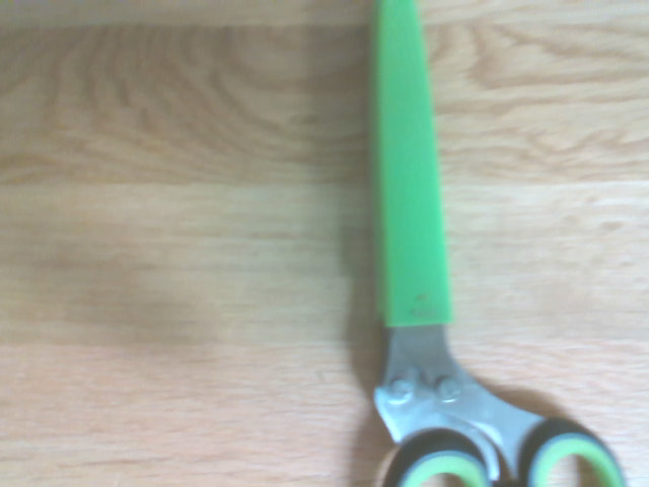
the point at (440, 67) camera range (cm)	19.3
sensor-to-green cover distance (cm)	17.1
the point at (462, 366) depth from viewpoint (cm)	19.0
